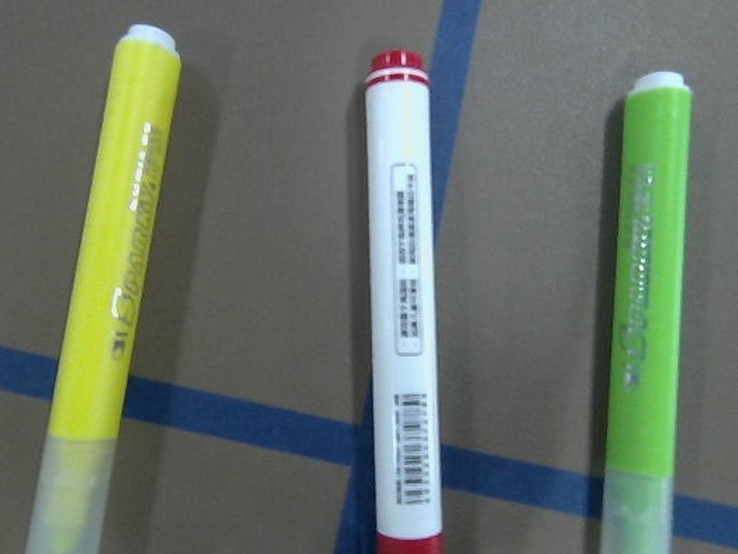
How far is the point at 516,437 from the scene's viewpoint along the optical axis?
16.2 cm

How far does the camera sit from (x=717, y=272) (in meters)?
0.167

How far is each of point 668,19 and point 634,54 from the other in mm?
14

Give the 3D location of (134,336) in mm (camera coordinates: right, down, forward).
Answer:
(-57, 14, 159)

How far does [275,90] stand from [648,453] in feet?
0.409

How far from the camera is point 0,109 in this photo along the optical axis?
16.3cm

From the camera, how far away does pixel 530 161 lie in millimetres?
168

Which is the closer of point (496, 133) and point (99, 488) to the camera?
point (99, 488)

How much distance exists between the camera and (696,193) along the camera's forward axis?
0.555 feet

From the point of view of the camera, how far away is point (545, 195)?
167 millimetres

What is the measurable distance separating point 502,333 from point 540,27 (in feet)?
0.267

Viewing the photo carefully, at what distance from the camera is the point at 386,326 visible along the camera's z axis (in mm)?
151

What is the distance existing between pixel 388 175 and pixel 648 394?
7.8 cm

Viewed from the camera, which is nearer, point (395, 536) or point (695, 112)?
point (395, 536)

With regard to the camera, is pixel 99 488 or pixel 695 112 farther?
pixel 695 112

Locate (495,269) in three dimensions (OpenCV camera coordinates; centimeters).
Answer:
(3.2, -0.2, 16.5)

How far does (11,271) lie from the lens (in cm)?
16.0

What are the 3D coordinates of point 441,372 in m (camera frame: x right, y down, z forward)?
(0.018, 0.024, 0.163)

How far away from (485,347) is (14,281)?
0.383ft

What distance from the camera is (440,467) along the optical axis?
0.497ft

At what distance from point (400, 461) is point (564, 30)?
118 mm
